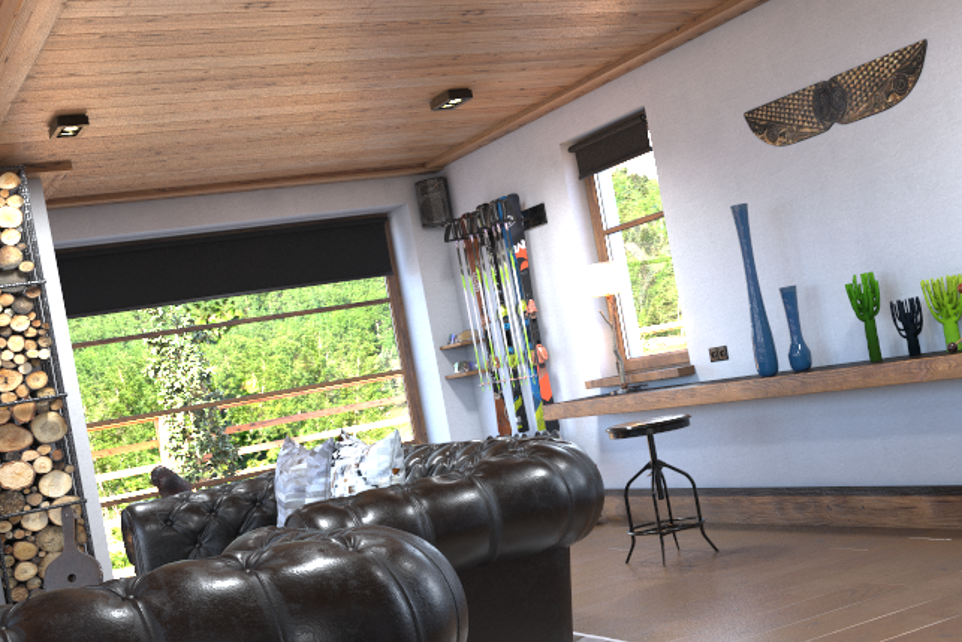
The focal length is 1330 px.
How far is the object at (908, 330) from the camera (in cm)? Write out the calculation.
Opposite edges: (904, 299), (914, 357)
Real span ~ 26.5 cm
Apparent span = sqrt((914 - 904)**2 + (357 - 299)**2) = 59 px
Distance from the camera = focal length * real span / apparent span = 1330 * 26.5 / 59 = 597.4 cm
